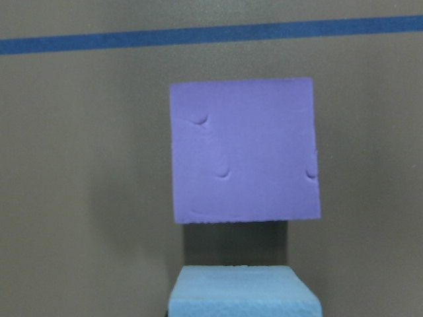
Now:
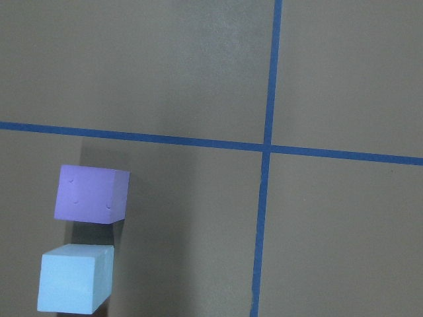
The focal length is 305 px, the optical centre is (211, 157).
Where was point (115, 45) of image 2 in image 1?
out of view
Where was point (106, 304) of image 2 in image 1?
out of view
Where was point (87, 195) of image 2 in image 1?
[250, 151]
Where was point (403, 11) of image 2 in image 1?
out of view
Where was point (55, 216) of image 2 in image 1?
[177, 218]
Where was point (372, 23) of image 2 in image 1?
out of view
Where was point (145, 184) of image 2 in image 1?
[319, 126]
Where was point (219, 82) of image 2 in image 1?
out of view
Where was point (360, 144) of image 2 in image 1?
out of view
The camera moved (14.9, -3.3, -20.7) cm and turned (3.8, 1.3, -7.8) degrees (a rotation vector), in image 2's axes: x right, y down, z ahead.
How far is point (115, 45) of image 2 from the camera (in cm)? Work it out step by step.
In image 1: out of view, so can't triangulate
Depth by eye ≈ 41.3 cm
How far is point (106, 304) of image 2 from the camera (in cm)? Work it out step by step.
In image 1: out of view, so can't triangulate
Depth by eye ≈ 38.5 cm
